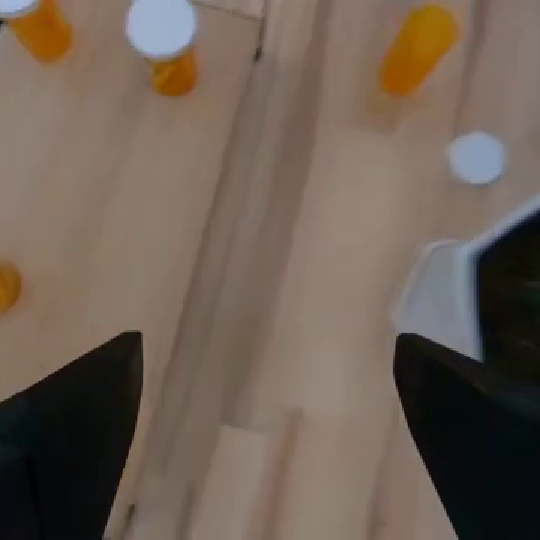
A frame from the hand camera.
Q1. Work out how much the end effector should move sideways and vertically to point at the round white cap near x=165, y=23. Write numbers in words.
A1. five centimetres left / ten centimetres up

Q2. How far ahead of the fingertips, in the direction they point, is the round white cap near x=165, y=23? Write numbers in words.
A2. twenty-four centimetres

